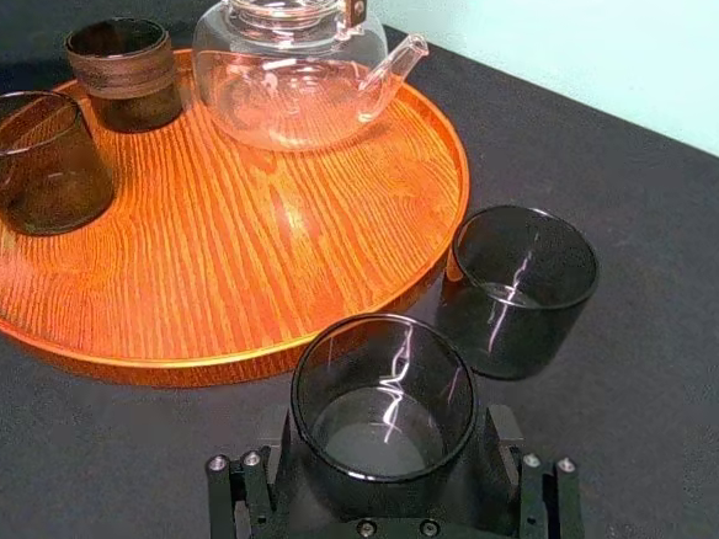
**Given the spot at pixel [106, 313] and the spot at pixel [126, 57], return the one closer to the camera. Reply in plain English.**
That's the spot at pixel [106, 313].

**Am I right that the spot at pixel [714, 217] is closer to the camera than the spot at pixel [328, 414], or not? (Y/N)**
N

**Give me the depth of the spot at pixel [128, 502]. [cm] Reply in plain English.**
Depth: 19.4 cm.

**How far away does the spot at pixel [31, 60] sit from the point where this was shot? [cm] Reply in plain English.**
Depth: 45.3 cm.

**What's the depth to the spot at pixel [635, 420]? [cm] Reply in plain English.**
Roughly 22.1 cm.

**Work out how far the spot at pixel [328, 414] is from the spot at pixel [714, 217]. [cm] Reply in plain English.**
About 29.2 cm, straight-line.

